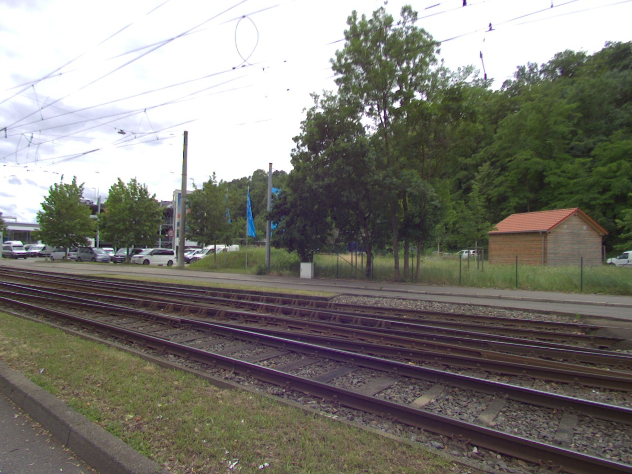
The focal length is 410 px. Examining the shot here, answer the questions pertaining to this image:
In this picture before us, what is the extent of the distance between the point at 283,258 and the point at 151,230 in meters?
13.9

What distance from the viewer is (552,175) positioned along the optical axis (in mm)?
52662

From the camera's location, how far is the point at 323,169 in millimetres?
22592

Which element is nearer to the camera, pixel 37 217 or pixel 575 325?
pixel 575 325

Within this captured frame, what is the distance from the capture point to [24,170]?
21.3 meters

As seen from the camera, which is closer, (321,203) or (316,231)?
(321,203)

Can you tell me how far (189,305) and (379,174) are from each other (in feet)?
39.8

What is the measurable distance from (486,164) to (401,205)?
40265mm

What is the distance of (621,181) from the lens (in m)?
44.1

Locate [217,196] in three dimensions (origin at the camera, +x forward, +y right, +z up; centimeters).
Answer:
(3177, -785, 315)

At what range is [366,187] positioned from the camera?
71.7ft

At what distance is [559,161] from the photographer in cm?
5398

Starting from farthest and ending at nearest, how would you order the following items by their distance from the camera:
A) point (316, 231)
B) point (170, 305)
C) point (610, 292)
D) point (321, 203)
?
point (316, 231) → point (321, 203) → point (610, 292) → point (170, 305)

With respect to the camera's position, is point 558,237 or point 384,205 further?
point 558,237

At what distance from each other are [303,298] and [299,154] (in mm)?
12973

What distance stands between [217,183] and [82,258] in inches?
1027

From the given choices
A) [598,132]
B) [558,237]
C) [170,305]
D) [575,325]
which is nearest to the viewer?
[575,325]

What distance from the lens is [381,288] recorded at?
20.6 metres

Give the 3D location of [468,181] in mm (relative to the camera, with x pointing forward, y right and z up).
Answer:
(69501, 25013, 8931)

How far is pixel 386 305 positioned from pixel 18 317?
954 centimetres

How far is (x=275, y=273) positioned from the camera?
27935mm

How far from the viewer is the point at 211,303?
489 inches

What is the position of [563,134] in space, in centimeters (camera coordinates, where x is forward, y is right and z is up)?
(5394, 3088, 1251)
